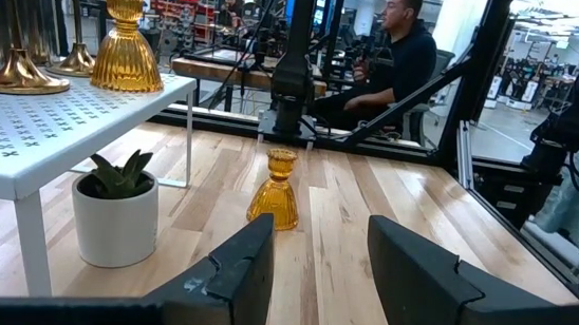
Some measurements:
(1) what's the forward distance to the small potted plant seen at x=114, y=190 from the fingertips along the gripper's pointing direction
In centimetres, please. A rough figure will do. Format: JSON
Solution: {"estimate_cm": 20}
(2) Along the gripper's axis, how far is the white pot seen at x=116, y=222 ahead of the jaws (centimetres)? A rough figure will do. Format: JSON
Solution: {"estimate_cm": 19}
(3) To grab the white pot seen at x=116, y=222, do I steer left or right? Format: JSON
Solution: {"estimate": "left"}
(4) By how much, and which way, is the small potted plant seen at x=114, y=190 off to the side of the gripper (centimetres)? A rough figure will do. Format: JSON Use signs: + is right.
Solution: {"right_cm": -18}
